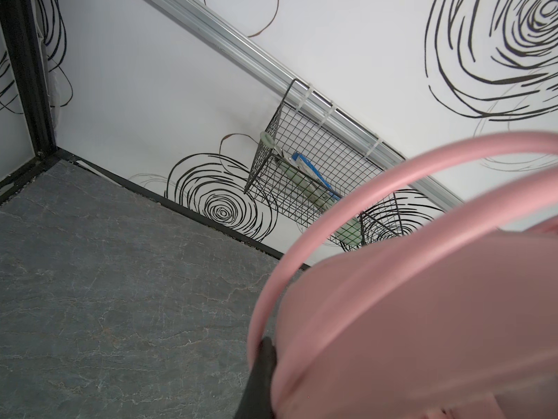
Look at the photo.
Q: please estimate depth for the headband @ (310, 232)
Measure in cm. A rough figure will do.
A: 7
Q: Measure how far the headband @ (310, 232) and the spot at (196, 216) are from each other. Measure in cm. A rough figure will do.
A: 64
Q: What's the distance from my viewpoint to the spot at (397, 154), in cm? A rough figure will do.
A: 45
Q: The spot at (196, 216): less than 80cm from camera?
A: yep
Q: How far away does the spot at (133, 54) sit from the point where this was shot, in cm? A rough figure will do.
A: 44
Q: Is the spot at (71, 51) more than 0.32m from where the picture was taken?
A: yep
